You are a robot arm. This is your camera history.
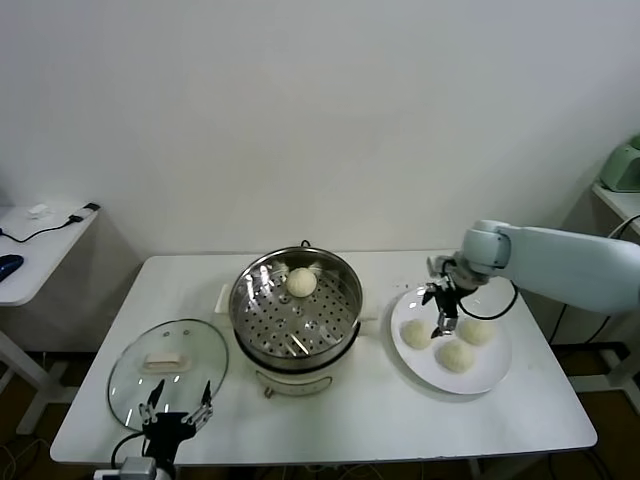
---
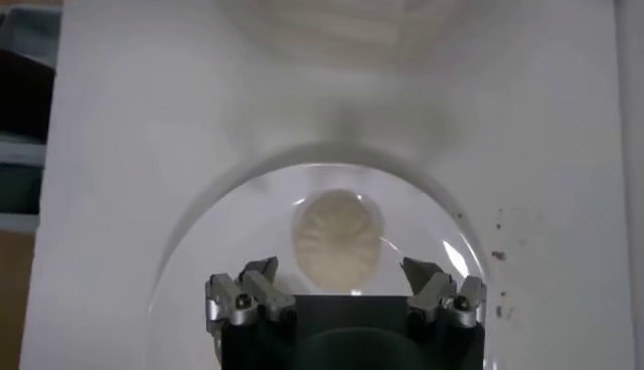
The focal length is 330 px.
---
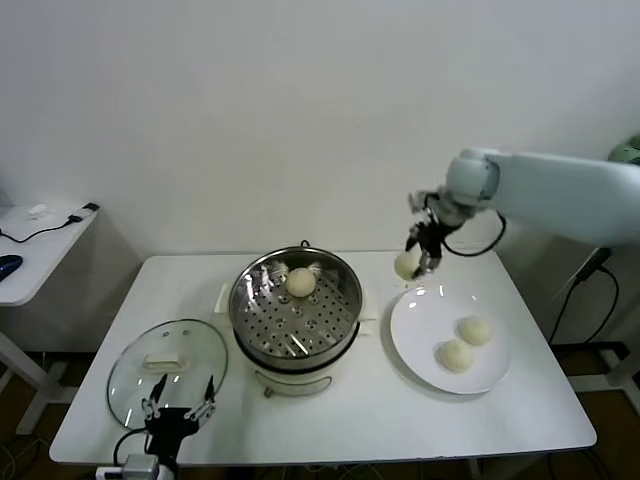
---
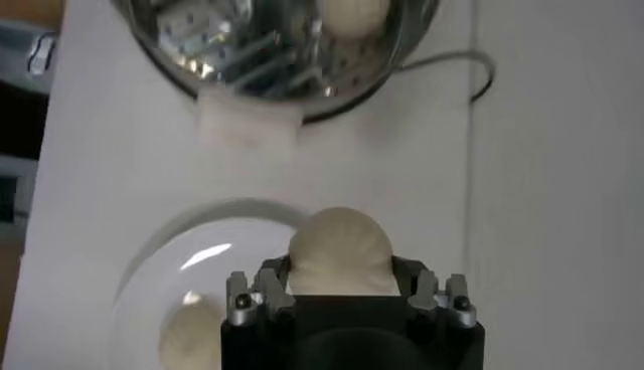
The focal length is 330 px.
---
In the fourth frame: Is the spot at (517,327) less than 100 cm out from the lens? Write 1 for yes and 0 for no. 1
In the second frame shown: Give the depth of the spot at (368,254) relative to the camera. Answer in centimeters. 31.5 cm
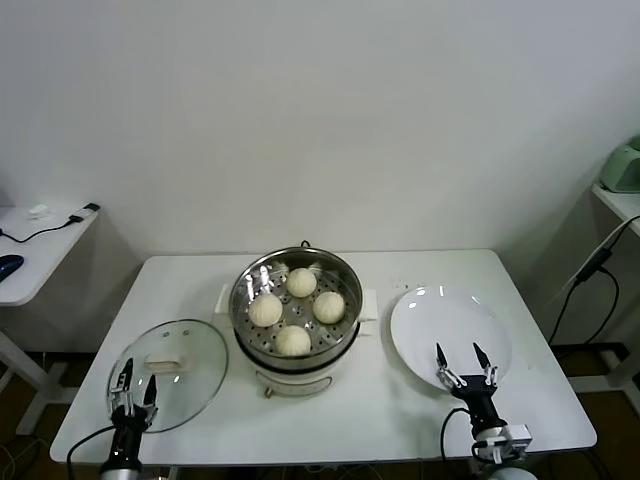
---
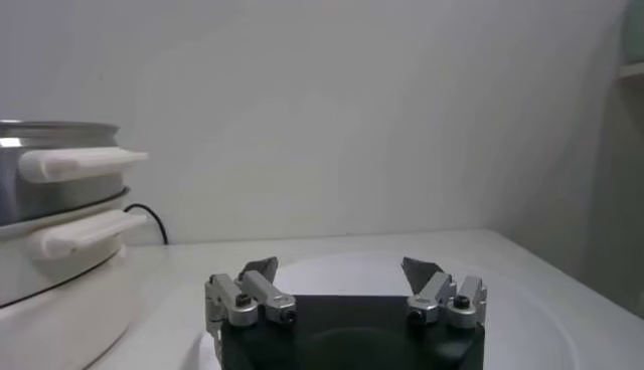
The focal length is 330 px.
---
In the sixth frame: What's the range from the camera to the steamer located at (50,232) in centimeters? 24.7 cm
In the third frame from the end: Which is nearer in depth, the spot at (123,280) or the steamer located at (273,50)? the steamer located at (273,50)
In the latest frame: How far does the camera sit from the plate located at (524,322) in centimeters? 30.7 cm
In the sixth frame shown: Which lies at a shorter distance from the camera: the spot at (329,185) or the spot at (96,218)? the spot at (96,218)
